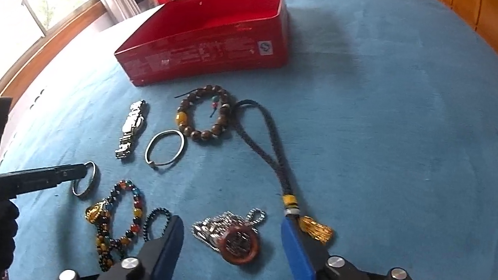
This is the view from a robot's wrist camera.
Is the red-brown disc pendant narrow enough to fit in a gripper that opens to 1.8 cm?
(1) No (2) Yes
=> (1)
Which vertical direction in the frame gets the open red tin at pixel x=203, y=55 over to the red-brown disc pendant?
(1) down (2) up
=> (1)
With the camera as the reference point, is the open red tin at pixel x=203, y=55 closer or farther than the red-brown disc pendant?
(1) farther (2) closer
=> (1)
